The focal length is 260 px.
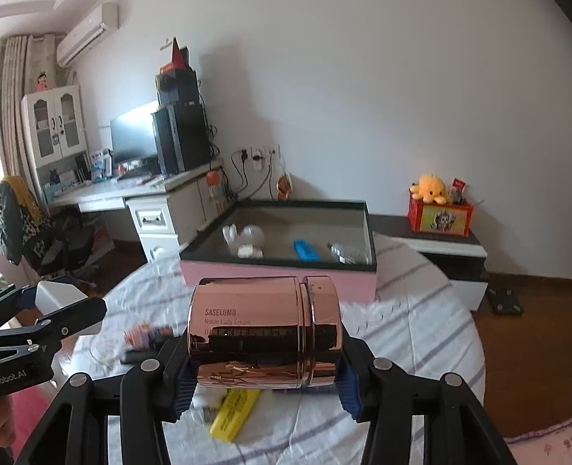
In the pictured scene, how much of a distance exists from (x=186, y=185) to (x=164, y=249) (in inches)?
13.68

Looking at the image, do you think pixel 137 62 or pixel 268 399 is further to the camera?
pixel 137 62

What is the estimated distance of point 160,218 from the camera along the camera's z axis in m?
1.121

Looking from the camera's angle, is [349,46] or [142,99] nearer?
[349,46]

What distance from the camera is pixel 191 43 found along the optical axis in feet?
3.976

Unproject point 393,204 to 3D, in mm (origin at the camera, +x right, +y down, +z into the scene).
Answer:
(604, -162, 1340)

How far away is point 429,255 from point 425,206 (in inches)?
9.29

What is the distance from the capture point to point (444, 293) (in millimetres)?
307

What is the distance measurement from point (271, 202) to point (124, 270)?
181.6cm

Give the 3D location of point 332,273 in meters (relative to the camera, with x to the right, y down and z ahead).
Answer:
(0.057, 0.050, 0.309)

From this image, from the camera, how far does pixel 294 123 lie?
130.4 centimetres

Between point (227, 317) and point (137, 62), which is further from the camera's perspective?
point (137, 62)

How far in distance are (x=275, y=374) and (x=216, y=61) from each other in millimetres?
1630

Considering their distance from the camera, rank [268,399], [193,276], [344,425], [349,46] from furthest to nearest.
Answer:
1. [349,46]
2. [193,276]
3. [268,399]
4. [344,425]

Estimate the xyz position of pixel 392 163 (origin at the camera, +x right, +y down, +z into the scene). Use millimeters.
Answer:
(569, -374, 1251)

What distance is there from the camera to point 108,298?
340mm

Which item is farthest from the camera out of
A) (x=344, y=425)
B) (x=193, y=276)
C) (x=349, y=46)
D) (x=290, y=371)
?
(x=349, y=46)

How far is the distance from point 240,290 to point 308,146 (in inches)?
52.97

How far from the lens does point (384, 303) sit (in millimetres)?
307

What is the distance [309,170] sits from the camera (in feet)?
4.584

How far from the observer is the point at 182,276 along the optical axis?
398mm

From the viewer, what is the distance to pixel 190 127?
1.222 meters

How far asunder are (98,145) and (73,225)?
75.1 centimetres
